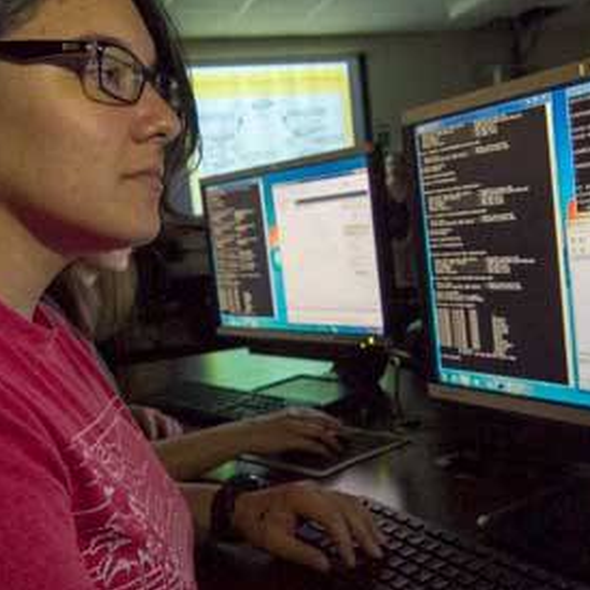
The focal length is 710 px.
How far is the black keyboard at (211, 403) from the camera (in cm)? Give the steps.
Endpoints: (140, 400), (300, 405)
Real size ≈ 30.7 cm
Size in pixels = √((300 − 140)² + (405 − 400)²) = 160 px
Distance from the camera = focal length × real size ÷ size in pixels = 710 × 30.7 ÷ 160 = 136.2 cm
